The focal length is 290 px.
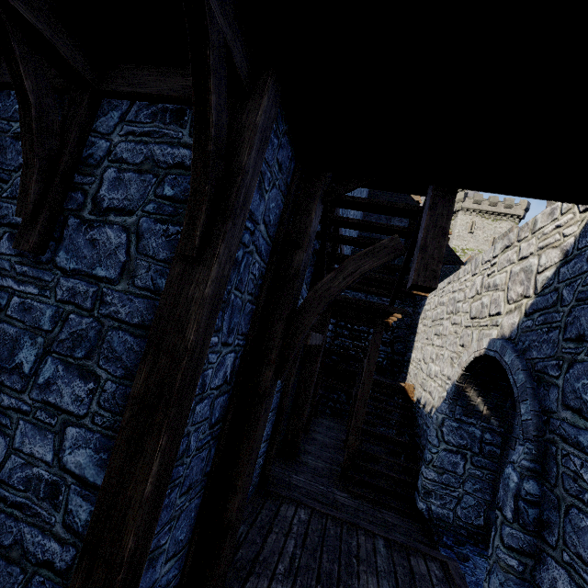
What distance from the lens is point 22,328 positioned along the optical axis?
2.39 m

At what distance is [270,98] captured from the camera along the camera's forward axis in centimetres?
220

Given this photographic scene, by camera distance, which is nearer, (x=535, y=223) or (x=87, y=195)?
(x=87, y=195)

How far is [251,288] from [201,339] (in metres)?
0.91

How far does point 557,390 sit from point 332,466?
19.2ft

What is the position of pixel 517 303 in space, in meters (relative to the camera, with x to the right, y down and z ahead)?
(3.55, 0.15, 4.66)

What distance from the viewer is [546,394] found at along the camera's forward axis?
3.52 m

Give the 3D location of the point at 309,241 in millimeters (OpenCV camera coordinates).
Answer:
(172, -599, 3336)

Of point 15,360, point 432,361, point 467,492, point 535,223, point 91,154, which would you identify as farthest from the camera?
point 432,361

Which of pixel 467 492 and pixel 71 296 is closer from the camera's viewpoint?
pixel 71 296

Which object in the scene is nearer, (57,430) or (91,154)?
(57,430)

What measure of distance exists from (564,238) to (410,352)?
29.7 ft

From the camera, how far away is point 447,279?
916cm

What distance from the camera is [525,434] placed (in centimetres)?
359

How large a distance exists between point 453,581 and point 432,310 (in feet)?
23.9

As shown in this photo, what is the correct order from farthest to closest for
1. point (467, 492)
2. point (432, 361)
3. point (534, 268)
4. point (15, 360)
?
point (432, 361), point (467, 492), point (534, 268), point (15, 360)

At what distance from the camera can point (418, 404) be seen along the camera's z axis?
30.0 ft

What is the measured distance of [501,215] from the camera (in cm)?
5247

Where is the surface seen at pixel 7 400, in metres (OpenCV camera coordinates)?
(-2.24, 0.83, 2.30)

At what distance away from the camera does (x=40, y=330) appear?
7.72ft

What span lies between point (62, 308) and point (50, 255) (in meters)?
0.48

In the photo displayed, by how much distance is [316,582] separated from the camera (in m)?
3.86

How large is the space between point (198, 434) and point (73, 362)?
1115mm
